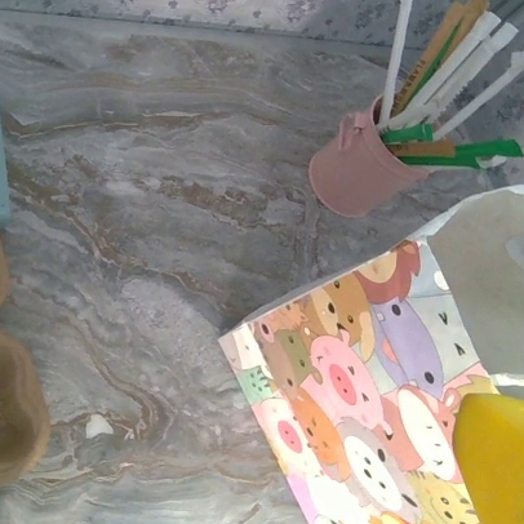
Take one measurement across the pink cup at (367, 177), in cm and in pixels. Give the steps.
Physical size ≈ 9.3 cm
Opposite edges: (338, 133), (384, 201)
Apparent size = √((384 − 338)² + (201 − 133)²) = 82 px
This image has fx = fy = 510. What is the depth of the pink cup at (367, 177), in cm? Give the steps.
Distance = focal length × physical size ÷ apparent size = 510 × 9.3 ÷ 82 = 57.8 cm
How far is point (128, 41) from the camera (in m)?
0.57
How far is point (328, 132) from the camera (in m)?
0.63
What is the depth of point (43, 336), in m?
0.42
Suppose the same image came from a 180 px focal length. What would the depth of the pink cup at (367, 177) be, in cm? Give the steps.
Distance = focal length × physical size ÷ apparent size = 180 × 9.3 ÷ 82 = 20.4 cm
